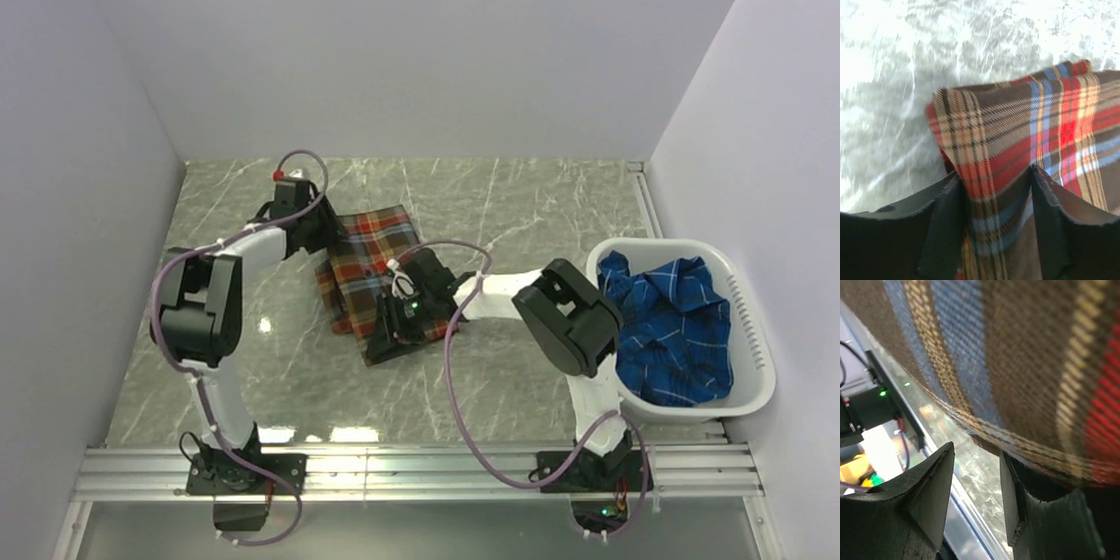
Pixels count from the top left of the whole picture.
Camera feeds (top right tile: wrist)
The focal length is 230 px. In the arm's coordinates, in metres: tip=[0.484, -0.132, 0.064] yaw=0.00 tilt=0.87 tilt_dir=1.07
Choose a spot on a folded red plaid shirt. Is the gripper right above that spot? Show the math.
Folded red plaid shirt: at (1058, 116)
Spot straight below the gripper: (1001, 168)
Offset right in the image ≈ 0.048 m
Offset up in the image ≈ 0.033 m
Image right, in the arm's axes = (cos(yaw), sin(yaw)) = (cos(0.00), sin(0.00)) = (1.000, 0.000)
Image up, in the arm's axes = (-sin(yaw), cos(yaw)) = (0.000, 1.000)
Move = offset right × image right + offset up × image up = 0.048 × (1.000, 0.000) + 0.033 × (0.000, 1.000) = (0.048, 0.033) m
Target = tip + move = (0.484, -0.132) + (0.048, 0.033) = (0.532, -0.099) m
Length of the move = √(0.048² + 0.033²) = 0.058 m
Lined up (within 0.02 m)? 0.058 ≥ 0.02, so no
